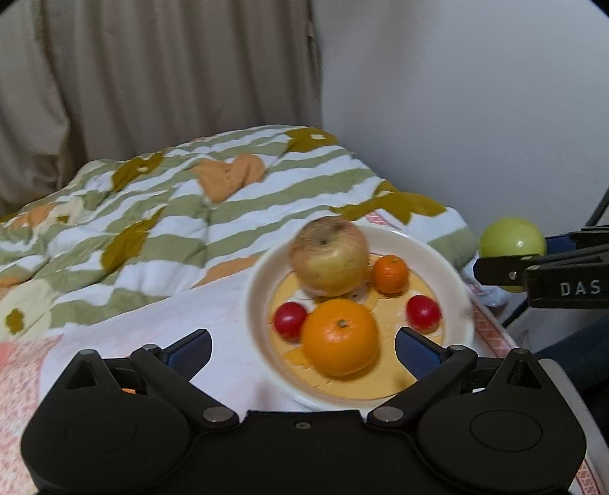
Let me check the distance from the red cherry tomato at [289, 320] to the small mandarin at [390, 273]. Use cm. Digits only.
10.1
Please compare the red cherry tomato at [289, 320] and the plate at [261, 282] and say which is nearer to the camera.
red cherry tomato
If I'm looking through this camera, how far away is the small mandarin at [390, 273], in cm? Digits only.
25.5
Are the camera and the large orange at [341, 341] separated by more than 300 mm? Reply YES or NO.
NO
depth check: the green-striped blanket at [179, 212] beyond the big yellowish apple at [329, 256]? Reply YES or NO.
YES
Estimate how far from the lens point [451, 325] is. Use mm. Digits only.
226
